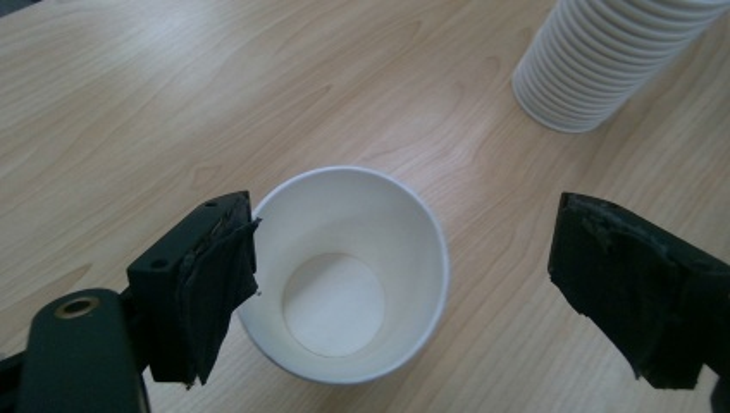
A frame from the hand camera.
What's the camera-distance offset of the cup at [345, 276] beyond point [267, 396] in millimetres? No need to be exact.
27 millimeters
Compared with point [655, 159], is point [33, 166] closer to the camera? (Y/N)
Y
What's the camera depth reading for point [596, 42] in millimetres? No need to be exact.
201 millimeters
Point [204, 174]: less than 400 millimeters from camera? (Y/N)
Y
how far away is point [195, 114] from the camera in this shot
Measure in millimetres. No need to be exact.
235 millimeters
